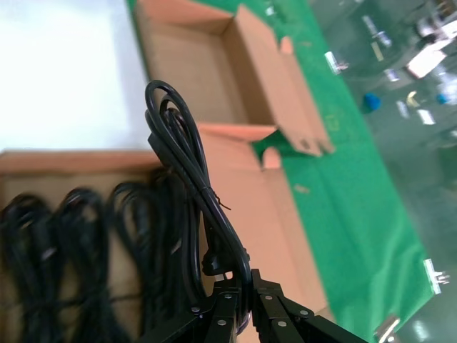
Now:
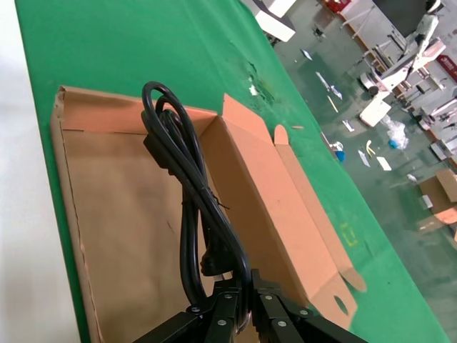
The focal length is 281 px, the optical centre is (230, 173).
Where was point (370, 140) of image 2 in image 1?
[414, 91]
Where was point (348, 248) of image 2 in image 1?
[329, 130]
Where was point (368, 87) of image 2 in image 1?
[424, 35]
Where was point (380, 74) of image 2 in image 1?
[443, 19]
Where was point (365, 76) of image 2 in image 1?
[423, 21]
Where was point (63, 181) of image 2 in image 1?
[143, 36]
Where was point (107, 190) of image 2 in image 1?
[163, 51]
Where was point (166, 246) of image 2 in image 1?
[195, 86]
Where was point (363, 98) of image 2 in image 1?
[418, 47]
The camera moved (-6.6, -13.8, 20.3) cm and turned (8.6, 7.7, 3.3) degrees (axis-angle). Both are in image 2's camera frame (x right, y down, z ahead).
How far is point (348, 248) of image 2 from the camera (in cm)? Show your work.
Same point in image 1: (329, 130)
Lens distortion: small
With the camera's turn undone = (329, 130) rotated by (-8.6, -7.7, -3.3) degrees = (286, 169)
Shift in y = 169 - 248 = -79 px
Pixels from centre = 169 - 173 = -4 px
Depth = (focal length * move down - pixels from centre * move ahead) / shift = (281 * (-13.8) - (-4) * 20.3) / (-79) = (-3877.8 - (-81.2)) / (-79) = -3796.6 / (-79) = 48.1 cm
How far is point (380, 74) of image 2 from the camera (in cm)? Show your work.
Same point in image 1: (443, 19)
Lens distortion: small
With the camera's turn undone = (443, 19) rotated by (-8.6, -7.7, -3.3) degrees = (371, 71)
Shift in x = 371 - 380 = -9 px, too small to triangulate
Depth by eye: about 515.3 cm
